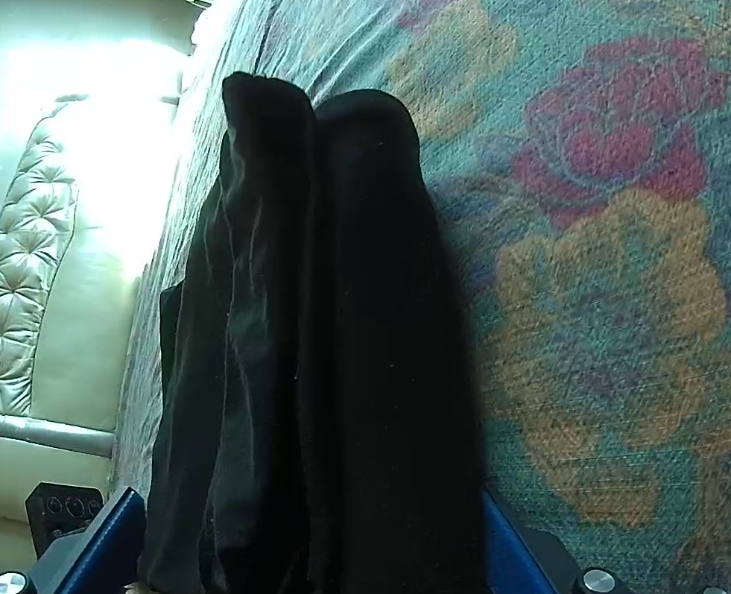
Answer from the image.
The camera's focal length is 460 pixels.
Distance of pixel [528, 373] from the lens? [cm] 12.6 cm
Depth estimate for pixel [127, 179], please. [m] 1.413 m
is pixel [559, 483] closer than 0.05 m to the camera No
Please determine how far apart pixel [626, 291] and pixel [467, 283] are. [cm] 6.1 cm
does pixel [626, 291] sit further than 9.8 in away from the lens No
